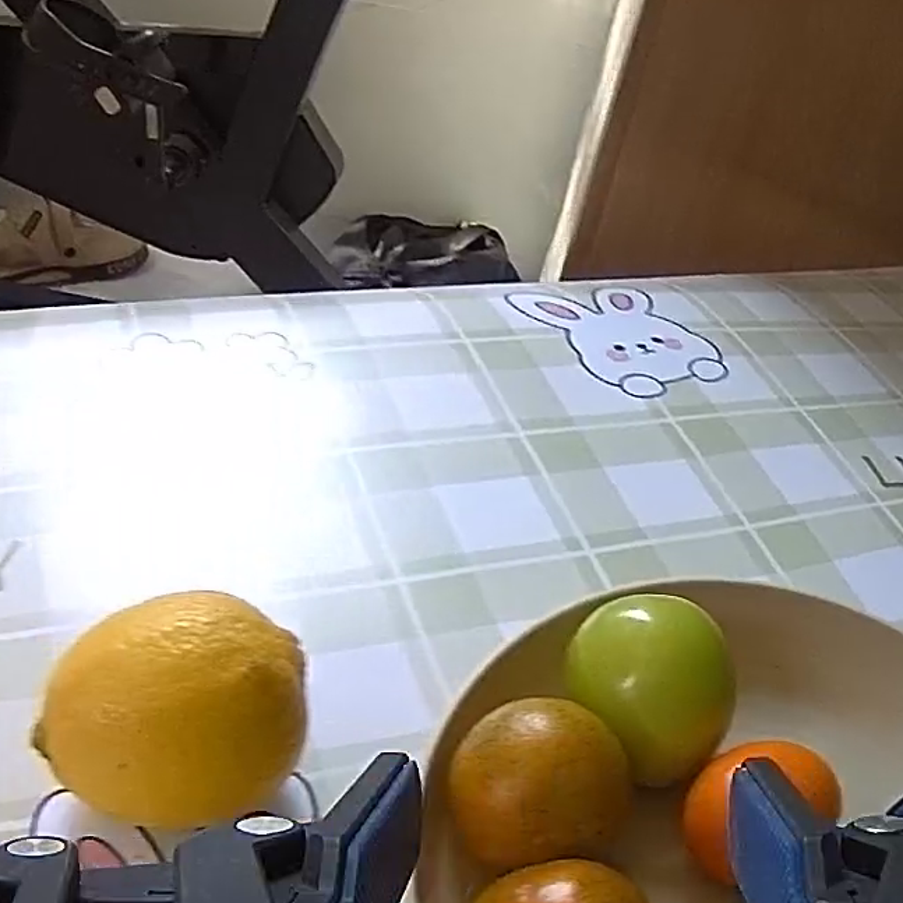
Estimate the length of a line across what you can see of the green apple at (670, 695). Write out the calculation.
Real span ≈ 4.6 cm
Endpoints: (602, 605), (714, 752)
Span in the image = √((714 - 602)² + (752 - 605)²) = 185 px
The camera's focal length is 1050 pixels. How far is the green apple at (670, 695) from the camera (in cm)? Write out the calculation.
Distance from the camera = focal length × real span / span in the image = 1050 × 4.6 / 185 = 26.1 cm
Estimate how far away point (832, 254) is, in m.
0.629
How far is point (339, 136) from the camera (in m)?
1.167
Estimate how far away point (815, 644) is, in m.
0.305
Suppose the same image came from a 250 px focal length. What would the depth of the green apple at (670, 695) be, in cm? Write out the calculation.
Distance from the camera = focal length × real span / span in the image = 250 × 4.6 / 185 = 6.2 cm
